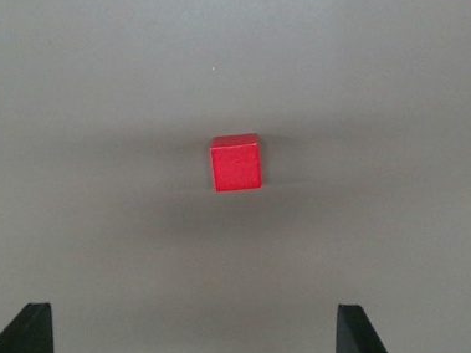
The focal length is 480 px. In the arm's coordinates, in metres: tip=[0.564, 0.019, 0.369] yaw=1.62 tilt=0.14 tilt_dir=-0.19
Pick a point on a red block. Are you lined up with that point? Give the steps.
Red block: at (235, 153)
Spot straight below the gripper: (228, 111)
Error right in the image ≈ 0.008 m
Error up in the image ≈ -0.034 m
Image right, in the arm's axes = (cos(yaw), sin(yaw)) = (cos(1.62), sin(1.62)) = (-0.049, 0.999)
Image up, in the arm's axes = (-sin(yaw), cos(yaw)) = (-0.999, -0.049)
Move = error right · image right + error up · image up = 0.008 · (-0.049, 0.999) + (-0.034) · (-0.999, -0.049) = (0.034, 0.010) m
Target = tip + move = (0.564, 0.019) + (0.034, 0.010) = (0.598, 0.029) m
Distance to move = √(0.034² + 0.010²) = 0.035 m
Lined up (within 0.02 m)? 0.035 ≥ 0.02, so no
